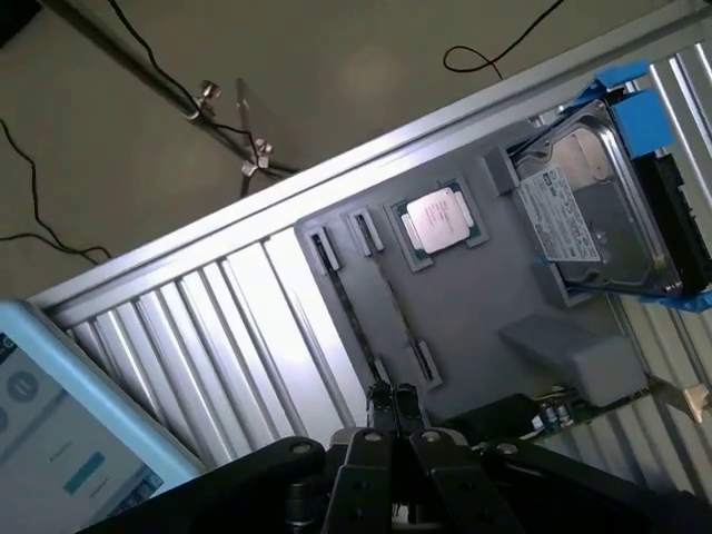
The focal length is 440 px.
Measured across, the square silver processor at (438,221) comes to 50 mm.
